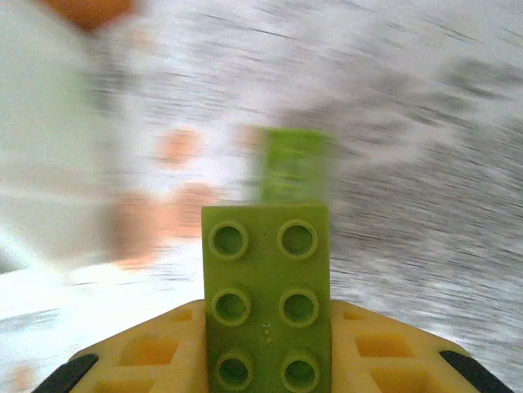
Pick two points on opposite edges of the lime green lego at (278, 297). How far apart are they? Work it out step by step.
True span ~ 3.1 cm
Opposite edges: (205, 299), (329, 297)
Span in the image = sqrt((329 - 205)**2 + (299 - 297)**2) = 124 px
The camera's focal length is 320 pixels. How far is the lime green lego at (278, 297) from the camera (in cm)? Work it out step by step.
Distance = focal length * true span / span in the image = 320 * 3.1 / 124 = 8.0 cm
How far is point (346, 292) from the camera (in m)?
0.144
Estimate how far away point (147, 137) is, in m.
0.192
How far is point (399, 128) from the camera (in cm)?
14.6
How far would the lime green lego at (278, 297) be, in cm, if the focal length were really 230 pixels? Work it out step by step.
Distance = focal length * true span / span in the image = 230 * 3.1 / 124 = 5.8 cm
